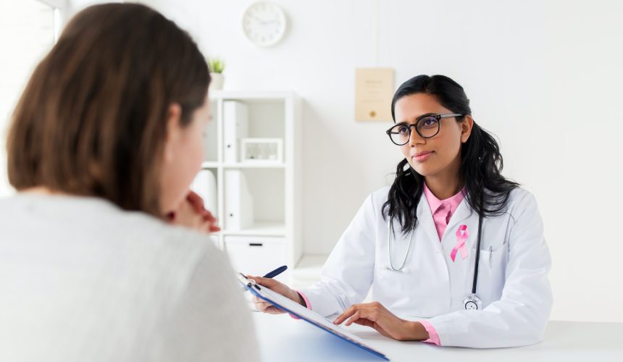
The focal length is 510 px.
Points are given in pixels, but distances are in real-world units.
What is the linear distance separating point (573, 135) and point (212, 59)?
2.04 m

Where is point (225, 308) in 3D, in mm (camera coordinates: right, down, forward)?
(-91, 136, 547)

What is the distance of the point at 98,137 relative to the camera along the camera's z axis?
0.56 m

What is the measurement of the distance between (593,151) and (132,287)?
285 cm

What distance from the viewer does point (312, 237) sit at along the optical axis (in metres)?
3.03

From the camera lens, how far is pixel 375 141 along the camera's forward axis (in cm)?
293

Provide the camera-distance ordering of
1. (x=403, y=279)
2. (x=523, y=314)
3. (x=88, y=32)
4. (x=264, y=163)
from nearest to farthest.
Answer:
(x=88, y=32), (x=523, y=314), (x=403, y=279), (x=264, y=163)

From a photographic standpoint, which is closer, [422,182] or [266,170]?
[422,182]

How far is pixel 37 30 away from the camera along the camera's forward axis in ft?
9.02

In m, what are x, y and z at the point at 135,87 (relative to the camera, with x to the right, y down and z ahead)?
(-0.19, -0.10, 0.56)

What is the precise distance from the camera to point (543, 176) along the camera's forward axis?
9.23 feet

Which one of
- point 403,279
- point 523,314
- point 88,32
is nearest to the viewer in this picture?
point 88,32

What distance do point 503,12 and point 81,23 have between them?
8.73ft

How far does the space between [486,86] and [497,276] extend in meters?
1.54

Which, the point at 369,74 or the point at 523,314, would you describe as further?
the point at 369,74

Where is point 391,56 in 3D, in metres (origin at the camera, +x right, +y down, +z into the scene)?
(0.45, -0.70, 2.88)

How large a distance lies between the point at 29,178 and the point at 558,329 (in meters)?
1.26

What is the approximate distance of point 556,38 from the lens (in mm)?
2768

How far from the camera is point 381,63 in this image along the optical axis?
289cm

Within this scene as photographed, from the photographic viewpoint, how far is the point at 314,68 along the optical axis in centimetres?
294

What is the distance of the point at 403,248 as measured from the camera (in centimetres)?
170

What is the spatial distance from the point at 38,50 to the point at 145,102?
2.60 metres

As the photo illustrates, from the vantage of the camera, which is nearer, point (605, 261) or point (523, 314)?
point (523, 314)
